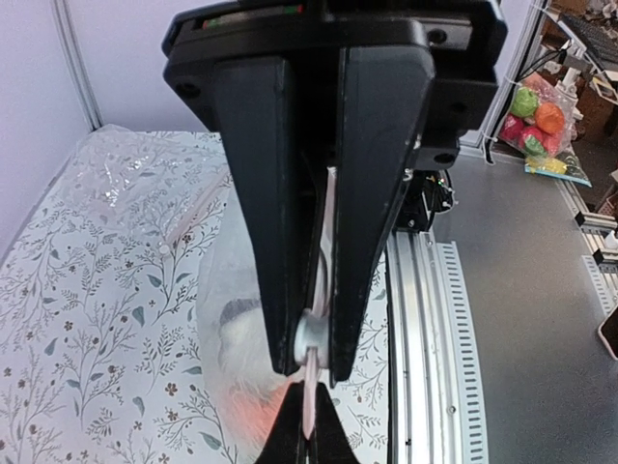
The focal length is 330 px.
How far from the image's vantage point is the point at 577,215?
23.57 inches

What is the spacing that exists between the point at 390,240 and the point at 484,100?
465 mm

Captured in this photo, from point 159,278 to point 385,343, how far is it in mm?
344

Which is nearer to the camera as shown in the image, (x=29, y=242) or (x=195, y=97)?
(x=195, y=97)

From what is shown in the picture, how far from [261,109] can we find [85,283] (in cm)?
52.5

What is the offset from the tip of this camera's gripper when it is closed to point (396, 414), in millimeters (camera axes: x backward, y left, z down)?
(-266, -114, 183)

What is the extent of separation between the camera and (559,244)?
55.2 cm

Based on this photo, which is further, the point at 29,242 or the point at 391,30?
the point at 29,242

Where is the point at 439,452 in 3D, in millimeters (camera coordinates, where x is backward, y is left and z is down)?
(-323, -168, 281)

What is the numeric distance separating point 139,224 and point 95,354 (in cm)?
24.0

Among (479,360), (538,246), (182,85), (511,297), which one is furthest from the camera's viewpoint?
(538,246)

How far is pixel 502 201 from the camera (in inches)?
24.41

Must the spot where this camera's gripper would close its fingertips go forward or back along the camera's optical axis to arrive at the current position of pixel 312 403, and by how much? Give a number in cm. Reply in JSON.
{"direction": "back", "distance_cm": 1.8}

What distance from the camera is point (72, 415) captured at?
316mm

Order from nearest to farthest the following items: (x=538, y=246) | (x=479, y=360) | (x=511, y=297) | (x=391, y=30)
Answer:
(x=391, y=30), (x=479, y=360), (x=511, y=297), (x=538, y=246)

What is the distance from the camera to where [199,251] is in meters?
0.504

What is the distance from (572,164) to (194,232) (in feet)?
3.045

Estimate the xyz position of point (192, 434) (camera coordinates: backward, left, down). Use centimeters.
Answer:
(-32.9, 13.7, 25.0)

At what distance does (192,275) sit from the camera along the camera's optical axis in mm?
473

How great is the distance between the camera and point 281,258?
0.075 m

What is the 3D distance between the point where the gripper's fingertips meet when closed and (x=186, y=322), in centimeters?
38.0

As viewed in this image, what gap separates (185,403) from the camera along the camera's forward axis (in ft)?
1.161

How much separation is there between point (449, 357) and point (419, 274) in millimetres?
141

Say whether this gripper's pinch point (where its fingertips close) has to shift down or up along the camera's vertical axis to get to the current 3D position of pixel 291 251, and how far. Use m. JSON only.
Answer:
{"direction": "up", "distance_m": 0.046}

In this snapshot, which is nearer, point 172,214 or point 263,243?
point 263,243

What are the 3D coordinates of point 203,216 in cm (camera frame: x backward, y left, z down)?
(-55.0, 17.7, -2.0)

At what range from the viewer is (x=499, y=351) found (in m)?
0.411
